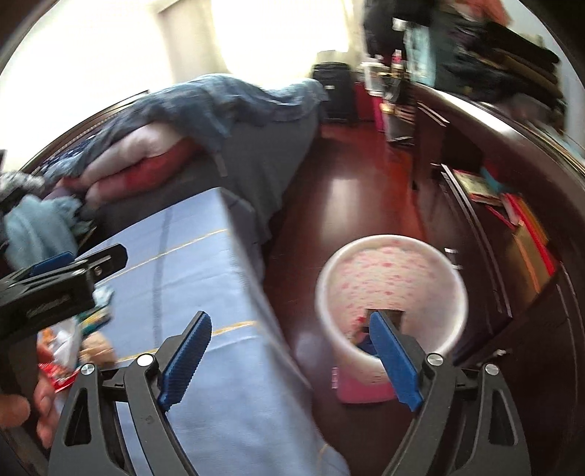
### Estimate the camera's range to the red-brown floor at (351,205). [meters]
Approximately 1.156m

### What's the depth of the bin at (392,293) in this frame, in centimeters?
Approximately 43.1cm

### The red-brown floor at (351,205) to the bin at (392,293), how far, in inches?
Approximately 31.0in

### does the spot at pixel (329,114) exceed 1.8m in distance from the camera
Yes

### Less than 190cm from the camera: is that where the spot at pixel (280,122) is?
Yes

